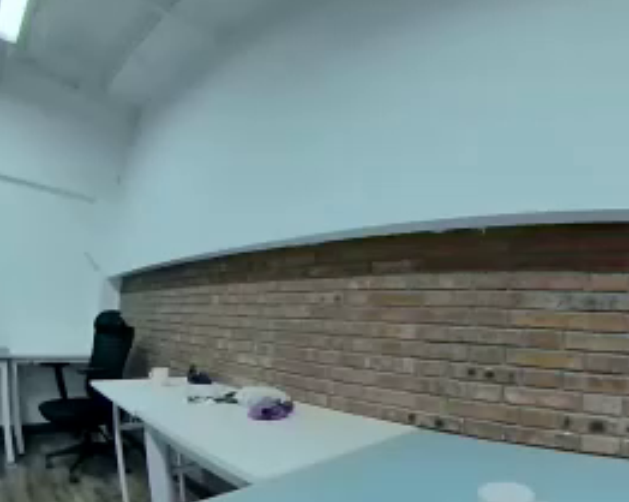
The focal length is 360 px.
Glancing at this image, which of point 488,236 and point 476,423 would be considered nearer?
point 476,423

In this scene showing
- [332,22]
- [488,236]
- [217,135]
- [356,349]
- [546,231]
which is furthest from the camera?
[217,135]

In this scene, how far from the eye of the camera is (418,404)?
1.094m

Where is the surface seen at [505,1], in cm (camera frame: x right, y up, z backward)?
(53.8, 88.4, -104.3)

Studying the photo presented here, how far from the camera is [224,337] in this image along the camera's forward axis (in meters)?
2.060

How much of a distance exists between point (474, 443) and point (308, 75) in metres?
1.664

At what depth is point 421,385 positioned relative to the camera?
1.102 meters

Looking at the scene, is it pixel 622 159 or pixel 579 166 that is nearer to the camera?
pixel 622 159

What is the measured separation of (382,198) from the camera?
122.8cm

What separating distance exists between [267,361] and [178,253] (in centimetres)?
100.5

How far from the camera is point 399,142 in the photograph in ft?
4.021

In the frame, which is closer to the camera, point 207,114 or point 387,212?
point 387,212

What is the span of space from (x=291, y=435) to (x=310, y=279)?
2.322ft

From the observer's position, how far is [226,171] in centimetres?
208.7

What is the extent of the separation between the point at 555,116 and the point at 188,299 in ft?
7.448

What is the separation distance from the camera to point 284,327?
1.679 m

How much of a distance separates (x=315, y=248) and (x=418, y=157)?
635 millimetres

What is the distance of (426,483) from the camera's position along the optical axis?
638mm

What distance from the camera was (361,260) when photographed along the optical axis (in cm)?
141.2

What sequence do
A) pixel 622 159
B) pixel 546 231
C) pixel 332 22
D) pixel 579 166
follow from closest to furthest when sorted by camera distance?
pixel 622 159 < pixel 579 166 < pixel 546 231 < pixel 332 22

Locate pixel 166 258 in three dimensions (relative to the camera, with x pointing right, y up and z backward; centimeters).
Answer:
(-94.9, -2.6, -252.3)

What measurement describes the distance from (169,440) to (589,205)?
136.8 cm

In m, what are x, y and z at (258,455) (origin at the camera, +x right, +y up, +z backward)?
(-0.173, -0.491, -0.873)
